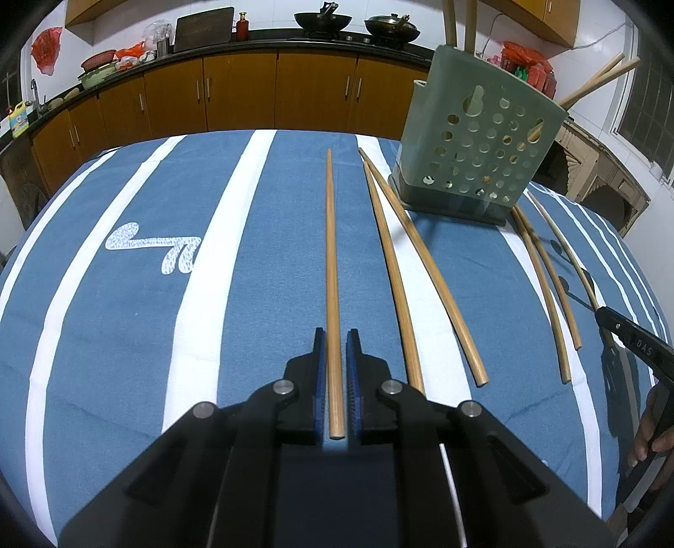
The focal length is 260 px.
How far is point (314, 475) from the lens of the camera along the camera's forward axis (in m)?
0.086

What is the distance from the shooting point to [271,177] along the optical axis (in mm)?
220

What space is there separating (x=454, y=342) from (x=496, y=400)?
0.045m

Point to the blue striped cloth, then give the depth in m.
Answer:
(127,337), 0.109 m

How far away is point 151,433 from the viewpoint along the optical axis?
0.270ft

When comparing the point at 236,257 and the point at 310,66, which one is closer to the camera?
the point at 236,257

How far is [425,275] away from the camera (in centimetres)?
16.8

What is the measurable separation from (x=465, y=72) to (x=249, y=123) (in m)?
1.329

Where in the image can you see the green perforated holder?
(476, 156)

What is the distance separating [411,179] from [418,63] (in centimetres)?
125.0

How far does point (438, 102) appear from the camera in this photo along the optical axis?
13.9 centimetres

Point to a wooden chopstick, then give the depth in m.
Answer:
(332,261), 0.163 m

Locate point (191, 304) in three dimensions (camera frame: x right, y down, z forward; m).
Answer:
(-0.083, 0.017, 0.131)

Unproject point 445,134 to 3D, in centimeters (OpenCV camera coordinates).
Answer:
(8.1, -10.4, 15.9)

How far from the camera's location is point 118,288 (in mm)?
127

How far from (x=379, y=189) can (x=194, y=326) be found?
0.190 meters

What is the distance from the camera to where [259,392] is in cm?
7.4

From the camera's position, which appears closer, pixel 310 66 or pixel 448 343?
pixel 448 343

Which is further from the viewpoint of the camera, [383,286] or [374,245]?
[374,245]

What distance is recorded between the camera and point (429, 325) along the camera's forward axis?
143 mm
